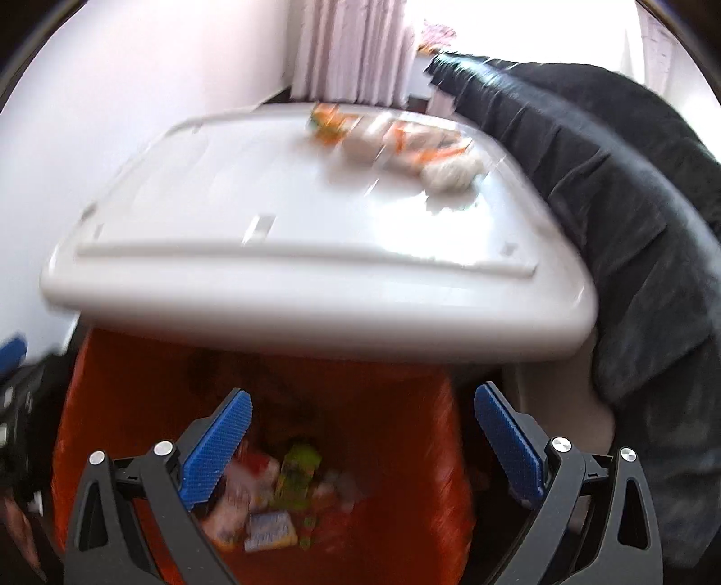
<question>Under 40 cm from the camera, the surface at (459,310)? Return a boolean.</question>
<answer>True</answer>
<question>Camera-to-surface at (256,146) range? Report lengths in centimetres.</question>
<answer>Approximately 30.6 cm</answer>
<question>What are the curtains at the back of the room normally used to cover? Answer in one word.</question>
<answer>Window</answer>
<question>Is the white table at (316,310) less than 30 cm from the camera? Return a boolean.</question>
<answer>True</answer>
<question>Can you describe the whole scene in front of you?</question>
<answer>Your two dark gripper fingers with blue pads are open over a reddish-orange container with a jumble of small items inside. Behind it is a shiny white surface with a blurry white and orange item near its far edge. A white wall is on the left, dark grey fabric drapes along the right, and pale curtains hang by a bright window at the back.</answer>
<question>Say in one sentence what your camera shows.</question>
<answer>A glossy white surface with a soft-looking white and orange item on it sits above an open reddish-orange container holding assorted small items, with gripper fingers in the foreground.</answer>
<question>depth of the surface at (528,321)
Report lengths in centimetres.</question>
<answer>Approximately 18.1 cm</answer>
